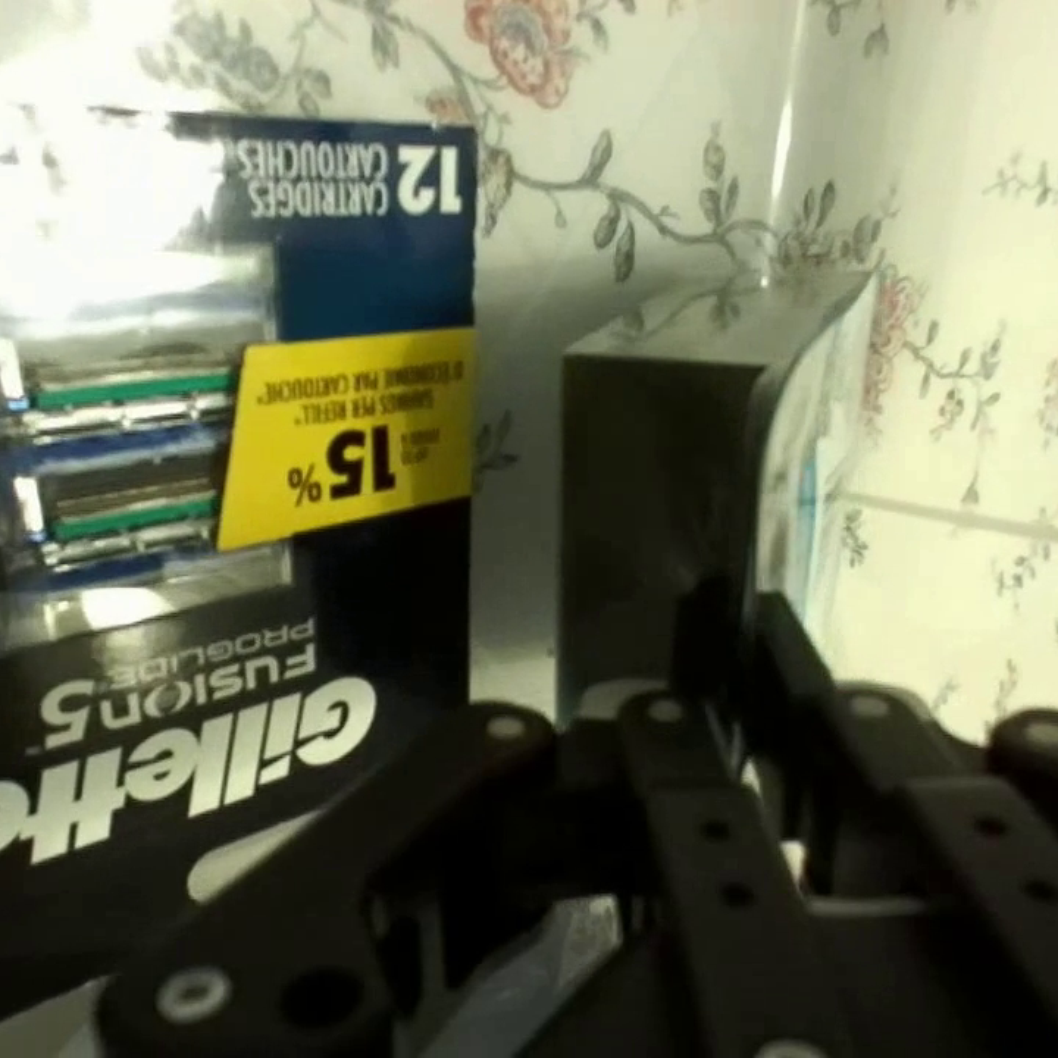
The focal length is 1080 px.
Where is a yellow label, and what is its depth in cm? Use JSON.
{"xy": [348, 450], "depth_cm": 17.0}
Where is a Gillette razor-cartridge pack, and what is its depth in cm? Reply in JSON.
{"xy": [36, 369], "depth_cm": 13.7}
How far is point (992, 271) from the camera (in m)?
0.29
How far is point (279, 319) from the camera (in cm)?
15.5
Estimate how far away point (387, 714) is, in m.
0.19
